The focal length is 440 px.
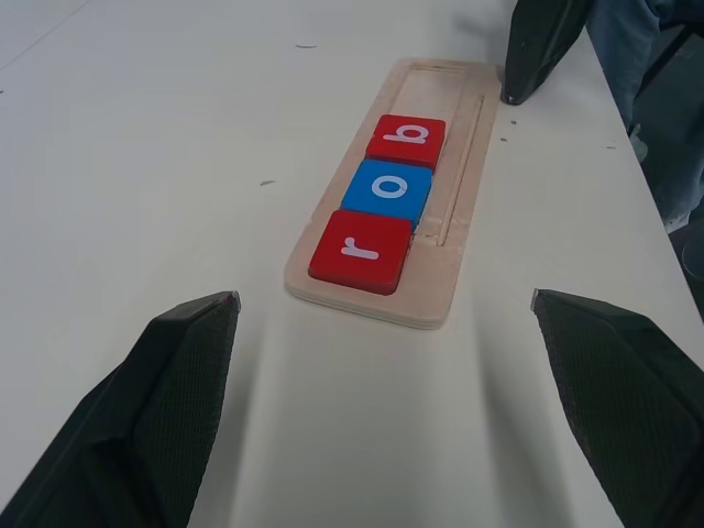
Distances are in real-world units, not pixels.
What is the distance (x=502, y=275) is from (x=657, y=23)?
0.993 meters

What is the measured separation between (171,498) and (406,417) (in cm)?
8.3

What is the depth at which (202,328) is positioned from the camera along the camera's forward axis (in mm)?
81

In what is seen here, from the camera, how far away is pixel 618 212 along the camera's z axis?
0.623 feet

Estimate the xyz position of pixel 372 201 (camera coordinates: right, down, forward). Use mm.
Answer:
(9, -26, 179)

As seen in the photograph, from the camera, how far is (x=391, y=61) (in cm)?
26.8

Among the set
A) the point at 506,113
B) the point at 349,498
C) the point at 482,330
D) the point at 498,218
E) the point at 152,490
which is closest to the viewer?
the point at 152,490

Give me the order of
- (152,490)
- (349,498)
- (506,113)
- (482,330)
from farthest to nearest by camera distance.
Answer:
(506,113) → (482,330) → (349,498) → (152,490)

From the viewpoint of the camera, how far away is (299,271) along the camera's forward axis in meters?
0.166

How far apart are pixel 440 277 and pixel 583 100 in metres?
0.157

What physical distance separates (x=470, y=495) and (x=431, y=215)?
106mm

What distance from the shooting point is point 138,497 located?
0.062 meters

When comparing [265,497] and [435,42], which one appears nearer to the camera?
[265,497]

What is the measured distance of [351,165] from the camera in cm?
20.8

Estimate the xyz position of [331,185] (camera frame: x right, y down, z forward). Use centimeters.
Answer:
(-0.9, -3.7, 19.9)

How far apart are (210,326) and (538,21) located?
0.210 meters

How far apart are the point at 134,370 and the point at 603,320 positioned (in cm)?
8.0

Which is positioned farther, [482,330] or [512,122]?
[512,122]

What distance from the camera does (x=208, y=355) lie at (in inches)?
3.32

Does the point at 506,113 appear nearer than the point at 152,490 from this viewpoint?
No

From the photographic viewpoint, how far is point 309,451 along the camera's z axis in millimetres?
130

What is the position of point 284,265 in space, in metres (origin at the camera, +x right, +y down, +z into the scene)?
(-0.026, 0.000, 0.171)

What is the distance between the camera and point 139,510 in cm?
6.3
